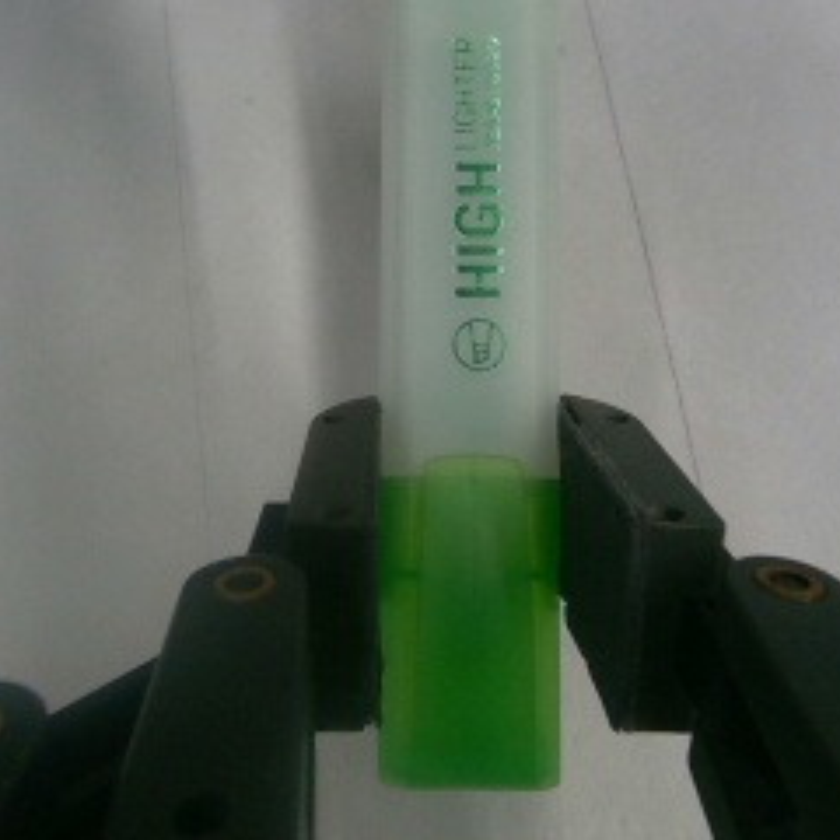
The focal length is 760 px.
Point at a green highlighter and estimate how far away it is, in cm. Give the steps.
Position in the image: (470, 78)
Edge pixels: (383, 393), (554, 393)
Span in pixels = 554 − 383 = 171 px
Actual span ≈ 1.9 cm
Depth = focal length × actual span ÷ span in pixels = 760 × 1.9 ÷ 171 = 8.4 cm
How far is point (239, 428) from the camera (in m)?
0.143
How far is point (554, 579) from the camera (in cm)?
8.5
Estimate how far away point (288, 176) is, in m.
0.155
